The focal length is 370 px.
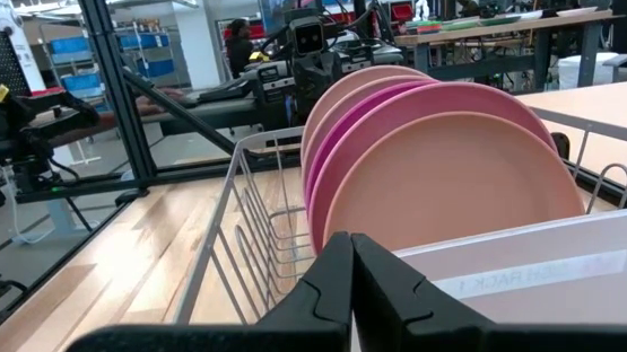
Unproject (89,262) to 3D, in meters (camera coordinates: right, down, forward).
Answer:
(-0.313, 0.121, 0.505)

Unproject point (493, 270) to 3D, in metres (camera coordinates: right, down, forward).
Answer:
(0.084, 0.044, 0.168)

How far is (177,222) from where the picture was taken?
0.586 m

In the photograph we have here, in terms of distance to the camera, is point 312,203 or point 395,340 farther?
point 312,203

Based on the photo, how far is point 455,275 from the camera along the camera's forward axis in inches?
6.59

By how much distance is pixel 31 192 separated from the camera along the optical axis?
0.782 m

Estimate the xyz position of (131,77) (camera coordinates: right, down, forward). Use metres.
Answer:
(-0.354, -0.192, 0.717)

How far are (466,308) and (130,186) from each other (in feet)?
2.687

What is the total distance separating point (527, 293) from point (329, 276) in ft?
0.473

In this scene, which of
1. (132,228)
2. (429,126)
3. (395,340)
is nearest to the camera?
(395,340)

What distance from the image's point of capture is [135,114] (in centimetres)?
72.5

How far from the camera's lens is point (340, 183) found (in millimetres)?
261

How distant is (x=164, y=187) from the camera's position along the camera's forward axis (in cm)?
75.4

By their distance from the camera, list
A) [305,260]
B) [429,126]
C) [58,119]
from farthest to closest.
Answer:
1. [58,119]
2. [305,260]
3. [429,126]

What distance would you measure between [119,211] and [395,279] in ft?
2.303

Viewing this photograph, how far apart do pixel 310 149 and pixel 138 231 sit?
0.392 metres

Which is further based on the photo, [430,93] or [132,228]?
[132,228]

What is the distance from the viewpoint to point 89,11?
0.659 m

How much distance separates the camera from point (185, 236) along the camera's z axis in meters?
0.540

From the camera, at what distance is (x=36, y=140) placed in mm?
745

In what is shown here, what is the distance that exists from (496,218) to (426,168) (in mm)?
67

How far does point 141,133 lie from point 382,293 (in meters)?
0.769

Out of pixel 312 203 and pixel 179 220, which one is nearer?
pixel 312 203
